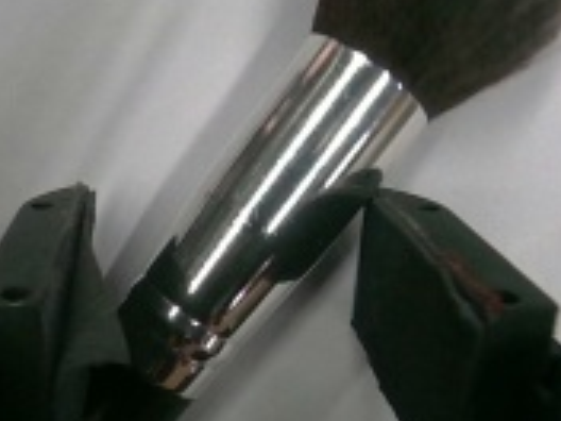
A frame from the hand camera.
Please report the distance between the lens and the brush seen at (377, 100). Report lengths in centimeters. 9.1 cm
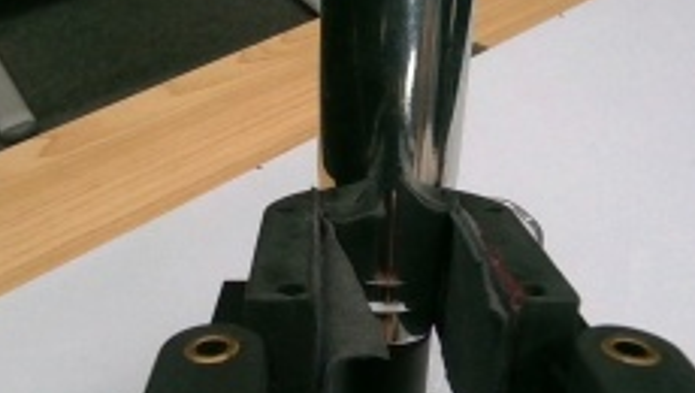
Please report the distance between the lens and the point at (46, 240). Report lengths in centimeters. 28.5 cm
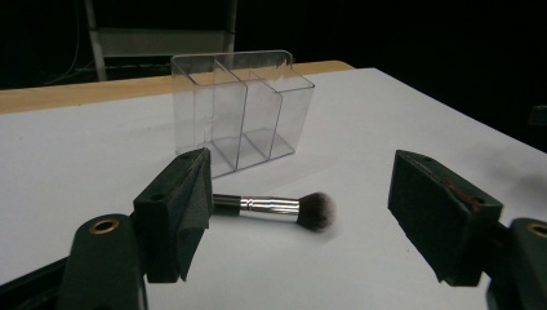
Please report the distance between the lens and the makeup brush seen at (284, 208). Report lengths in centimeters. 24.1 cm
